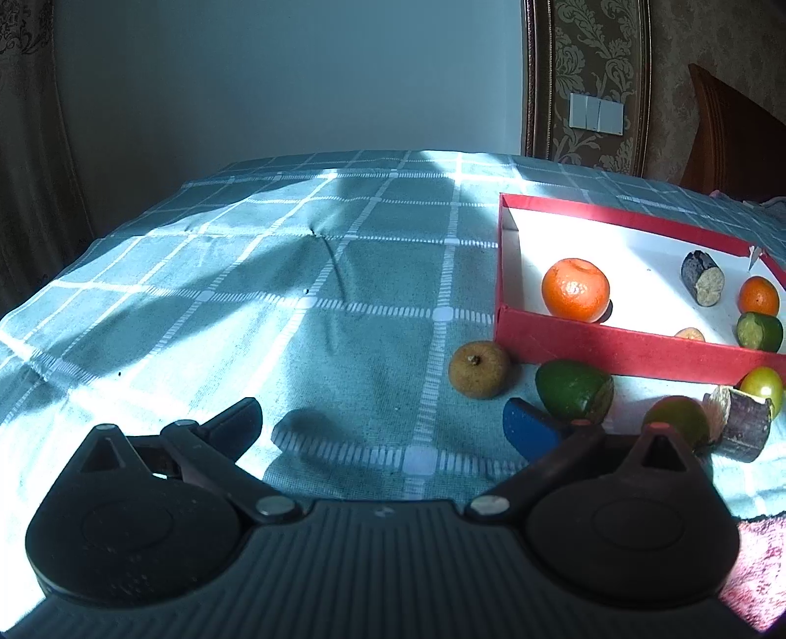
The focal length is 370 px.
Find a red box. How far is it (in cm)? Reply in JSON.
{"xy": [536, 338], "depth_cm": 17.2}
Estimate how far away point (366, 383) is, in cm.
18.1
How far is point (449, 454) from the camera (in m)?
0.144
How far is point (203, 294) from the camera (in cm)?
26.2
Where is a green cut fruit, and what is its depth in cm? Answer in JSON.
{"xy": [571, 389], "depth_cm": 14.1}
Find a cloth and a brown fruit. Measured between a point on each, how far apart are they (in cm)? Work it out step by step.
Cloth: at (320, 287), depth ≈ 25.7 cm
Brown fruit: at (479, 367), depth ≈ 15.7 cm
Offset across the image ≈ 9.6 cm
Depth offset = 25.7 − 15.7 = 10.0 cm
Total distance = √(offset across the image² + depth offset²) = √(9.6² + 10.0²) = 13.9 cm
